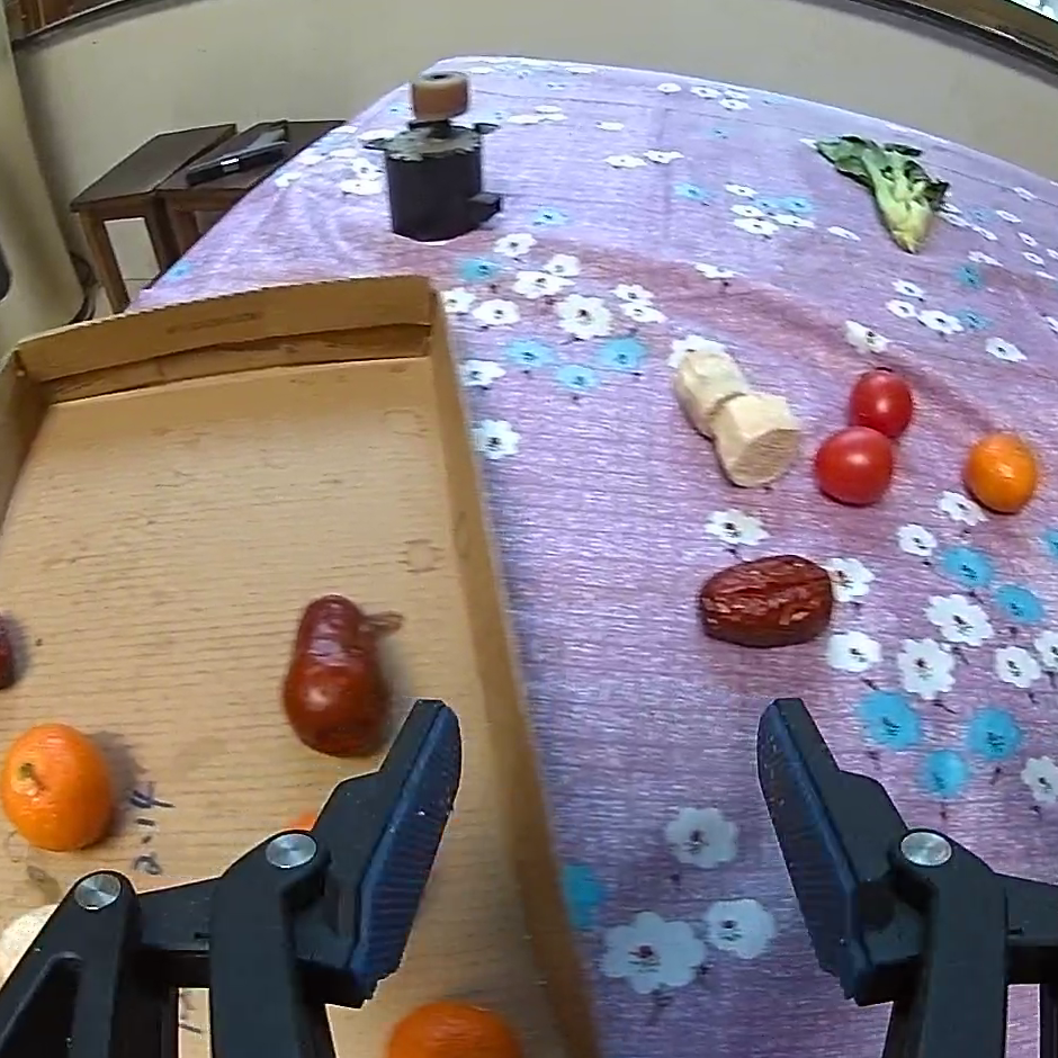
Say right or left: which way should the wrinkled date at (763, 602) move to be centred horizontally in this photo?
=> left
State whether the wrinkled date lies to the right or left of the cardboard tray at (157, 485) as seen in the image.
=> right
width of the wrinkled date less than 0.06 m? Return a boolean.
=> true
